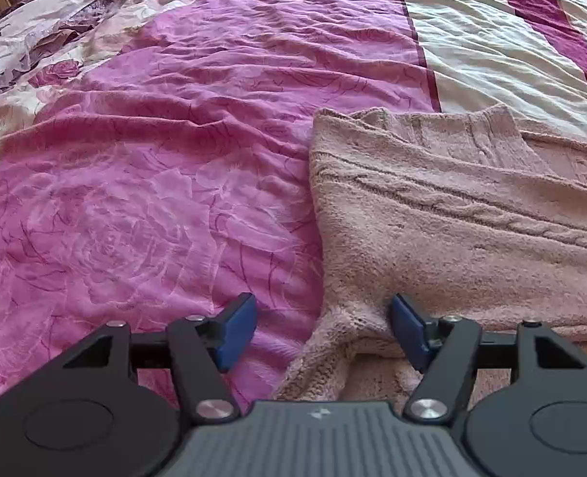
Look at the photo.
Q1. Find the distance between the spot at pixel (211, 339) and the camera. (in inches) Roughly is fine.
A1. Roughly 4 inches.

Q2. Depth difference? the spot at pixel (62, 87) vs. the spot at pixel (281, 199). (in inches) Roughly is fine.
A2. Around 5 inches deeper.

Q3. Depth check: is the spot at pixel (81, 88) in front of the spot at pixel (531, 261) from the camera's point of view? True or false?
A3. false

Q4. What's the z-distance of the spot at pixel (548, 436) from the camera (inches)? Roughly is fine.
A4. It's about 2 inches away.

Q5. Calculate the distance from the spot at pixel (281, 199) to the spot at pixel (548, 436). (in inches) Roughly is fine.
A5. Looks like 8 inches.

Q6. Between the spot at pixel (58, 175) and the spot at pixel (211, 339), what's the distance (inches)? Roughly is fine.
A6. approx 9 inches

